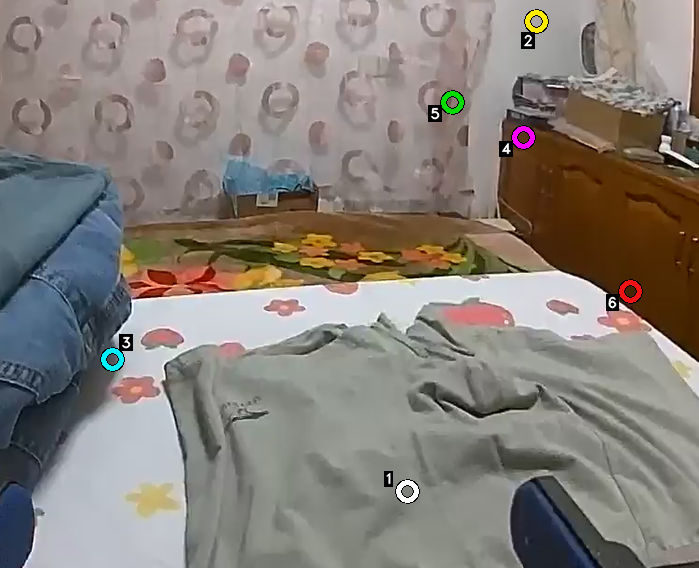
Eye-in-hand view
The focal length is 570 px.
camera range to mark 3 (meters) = 0.40
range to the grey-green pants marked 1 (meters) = 0.29
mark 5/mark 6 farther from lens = mark 5
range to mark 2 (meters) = 2.16
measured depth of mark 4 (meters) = 2.18
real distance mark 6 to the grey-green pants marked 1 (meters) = 1.62
